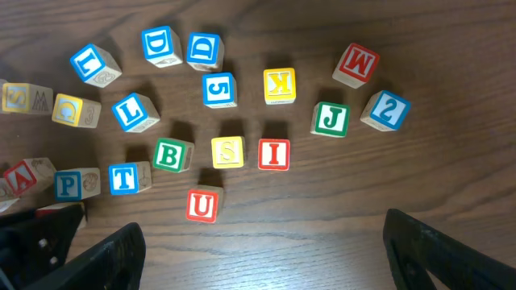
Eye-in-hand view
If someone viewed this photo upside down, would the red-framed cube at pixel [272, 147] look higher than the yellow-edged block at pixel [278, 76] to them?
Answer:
yes
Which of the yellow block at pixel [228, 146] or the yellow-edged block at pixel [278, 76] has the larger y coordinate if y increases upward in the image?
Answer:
the yellow-edged block
